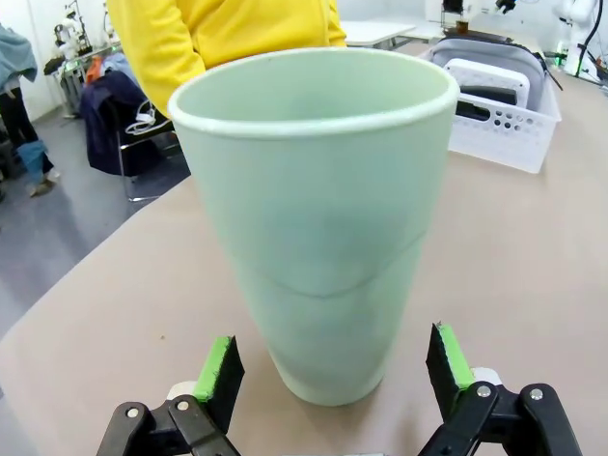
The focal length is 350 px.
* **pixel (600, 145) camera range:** 39cm.
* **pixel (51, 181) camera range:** 248cm.
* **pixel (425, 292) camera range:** 23cm.
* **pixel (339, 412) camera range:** 17cm.
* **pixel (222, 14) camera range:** 49cm.
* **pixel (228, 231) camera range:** 10cm.
